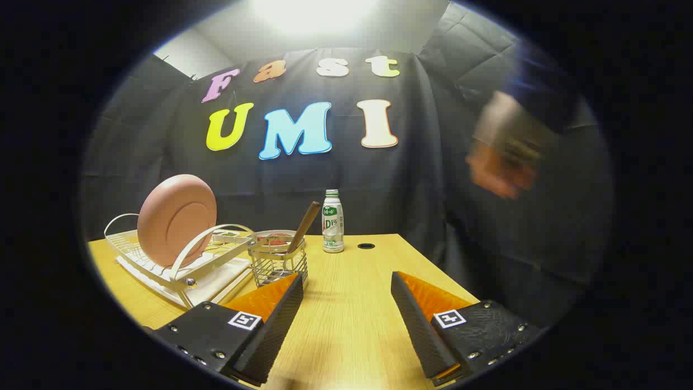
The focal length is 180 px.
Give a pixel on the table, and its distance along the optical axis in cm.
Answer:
(350, 330), 13.0 cm

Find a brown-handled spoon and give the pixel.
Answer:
(304, 226)

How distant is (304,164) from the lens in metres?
0.698

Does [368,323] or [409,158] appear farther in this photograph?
[409,158]

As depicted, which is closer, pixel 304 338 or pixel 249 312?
pixel 249 312

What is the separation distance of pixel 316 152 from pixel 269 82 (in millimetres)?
598

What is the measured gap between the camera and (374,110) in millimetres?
705

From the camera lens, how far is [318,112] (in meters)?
0.723

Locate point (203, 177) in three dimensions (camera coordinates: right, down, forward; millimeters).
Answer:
(-699, -108, 695)

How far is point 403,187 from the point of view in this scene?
0.662 metres

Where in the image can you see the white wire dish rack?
[170, 276]

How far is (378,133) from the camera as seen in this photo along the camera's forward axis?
2.275ft

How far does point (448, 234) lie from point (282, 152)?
2.507ft

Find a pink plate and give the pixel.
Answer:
(177, 220)

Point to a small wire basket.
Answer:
(278, 264)

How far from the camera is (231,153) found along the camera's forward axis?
2.342 feet

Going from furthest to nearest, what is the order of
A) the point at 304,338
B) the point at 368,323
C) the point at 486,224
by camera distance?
the point at 486,224 > the point at 368,323 > the point at 304,338

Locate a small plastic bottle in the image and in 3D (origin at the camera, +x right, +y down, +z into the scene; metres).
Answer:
(333,221), at (-0.031, 0.070, 0.423)

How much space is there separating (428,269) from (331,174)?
0.517 meters

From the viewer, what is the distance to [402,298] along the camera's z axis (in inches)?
4.18

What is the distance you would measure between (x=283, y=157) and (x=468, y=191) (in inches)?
28.65

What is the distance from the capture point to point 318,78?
0.748m

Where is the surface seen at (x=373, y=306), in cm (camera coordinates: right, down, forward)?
(3.1, 14.6, 17.3)
